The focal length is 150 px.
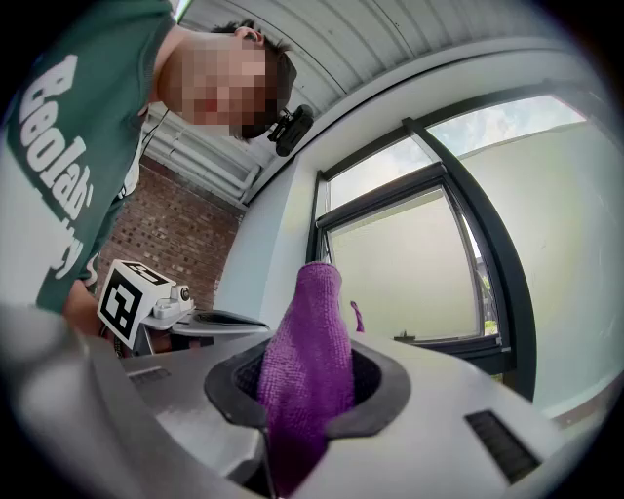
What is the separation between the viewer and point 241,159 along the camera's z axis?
1419 millimetres

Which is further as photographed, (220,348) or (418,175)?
(418,175)

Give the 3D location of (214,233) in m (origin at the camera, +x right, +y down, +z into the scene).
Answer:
(-1.043, -0.224, 1.400)

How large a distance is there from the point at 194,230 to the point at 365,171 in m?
1.673

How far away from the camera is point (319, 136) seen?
1022mm

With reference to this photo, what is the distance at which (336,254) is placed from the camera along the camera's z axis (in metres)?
0.966

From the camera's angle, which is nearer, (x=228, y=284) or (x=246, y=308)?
(x=246, y=308)

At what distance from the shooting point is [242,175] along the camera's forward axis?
150.3 cm

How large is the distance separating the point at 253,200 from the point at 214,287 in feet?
3.645

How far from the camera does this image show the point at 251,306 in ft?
2.160

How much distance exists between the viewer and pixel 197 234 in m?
1.277

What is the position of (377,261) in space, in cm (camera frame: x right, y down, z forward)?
(36.7, 4.1, 77.7)

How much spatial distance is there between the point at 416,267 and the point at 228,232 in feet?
5.635

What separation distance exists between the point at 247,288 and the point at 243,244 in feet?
1.810

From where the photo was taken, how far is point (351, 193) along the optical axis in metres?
1.039

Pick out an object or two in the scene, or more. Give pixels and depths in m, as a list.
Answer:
- cloth [310, 361]: 0.068 m

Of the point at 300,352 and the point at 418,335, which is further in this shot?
the point at 418,335

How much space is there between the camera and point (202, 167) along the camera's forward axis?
1.182 m
